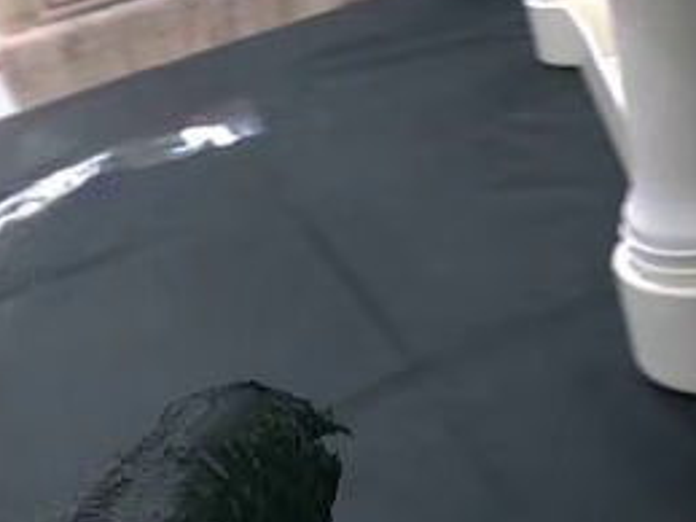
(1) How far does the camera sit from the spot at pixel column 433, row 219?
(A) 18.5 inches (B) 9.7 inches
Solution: (A) 18.5 inches
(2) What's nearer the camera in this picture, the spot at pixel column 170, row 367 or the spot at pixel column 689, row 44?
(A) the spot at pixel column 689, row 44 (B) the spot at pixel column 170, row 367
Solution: (A) the spot at pixel column 689, row 44
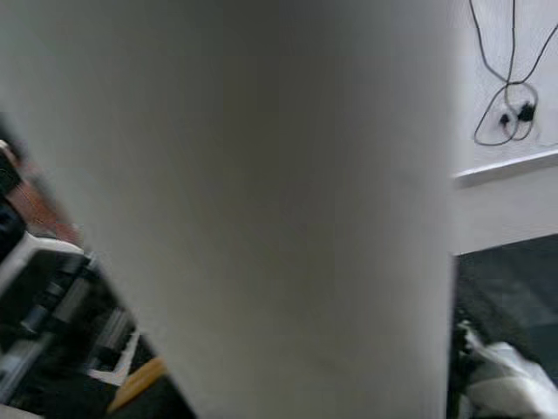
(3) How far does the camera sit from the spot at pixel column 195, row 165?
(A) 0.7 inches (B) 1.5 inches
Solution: (B) 1.5 inches
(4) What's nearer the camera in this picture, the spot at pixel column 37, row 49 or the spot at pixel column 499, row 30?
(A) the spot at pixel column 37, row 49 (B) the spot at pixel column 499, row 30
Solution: (A) the spot at pixel column 37, row 49
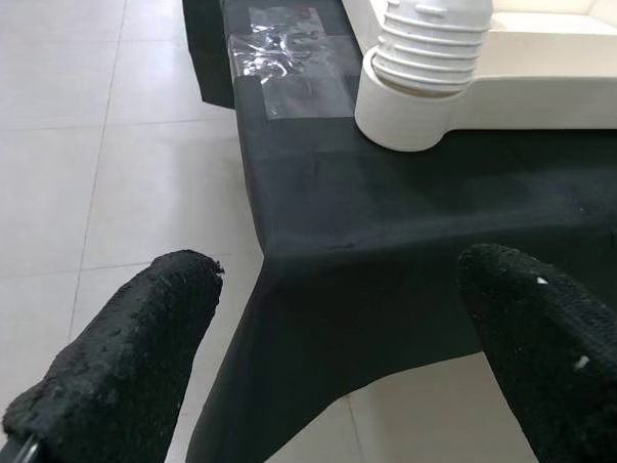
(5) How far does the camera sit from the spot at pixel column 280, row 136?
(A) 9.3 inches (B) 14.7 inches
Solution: (A) 9.3 inches
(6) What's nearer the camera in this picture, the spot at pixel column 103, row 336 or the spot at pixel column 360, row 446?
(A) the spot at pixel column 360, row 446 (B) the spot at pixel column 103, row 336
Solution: (B) the spot at pixel column 103, row 336
